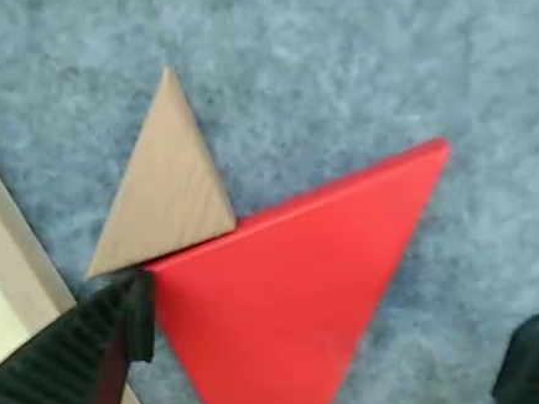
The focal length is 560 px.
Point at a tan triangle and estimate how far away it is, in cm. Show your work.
Location: (170, 206)
Opposite edges: (125, 171), (233, 212)
Apparent size = √((233 − 125)² + (212 − 171)²) = 116 px
Actual size ≈ 2.3 cm
Depth = focal length × actual size / apparent size = 560 × 2.3 / 116 = 11.1 cm
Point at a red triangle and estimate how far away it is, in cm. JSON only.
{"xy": [267, 306], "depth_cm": 11.1}
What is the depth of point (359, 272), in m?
0.105
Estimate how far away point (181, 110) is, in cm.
10.6
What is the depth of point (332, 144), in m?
0.109
